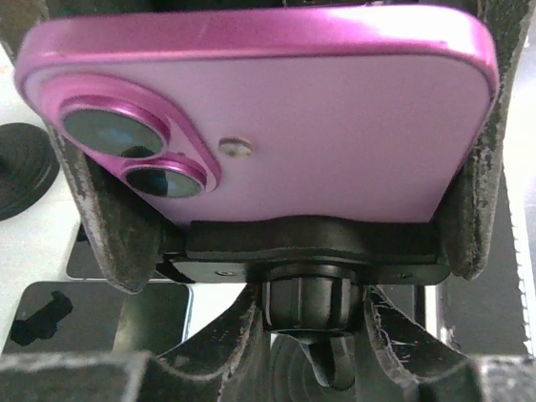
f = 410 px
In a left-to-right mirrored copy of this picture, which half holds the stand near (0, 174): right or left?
right

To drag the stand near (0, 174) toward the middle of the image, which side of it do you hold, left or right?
right

